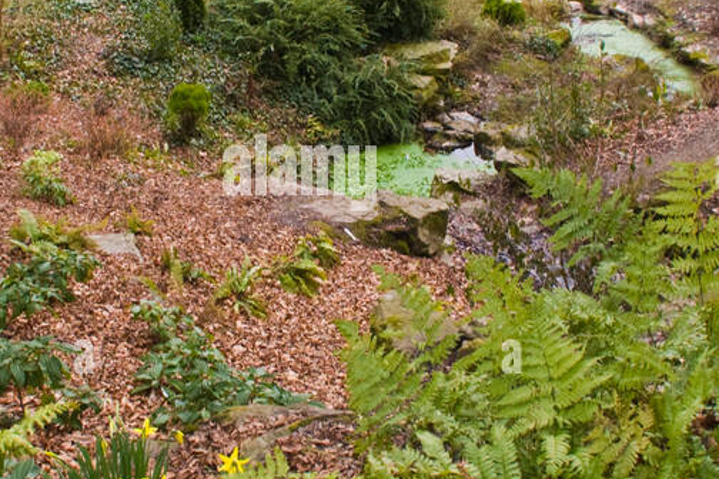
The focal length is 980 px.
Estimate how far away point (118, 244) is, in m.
6.367
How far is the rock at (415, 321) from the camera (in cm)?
307.6
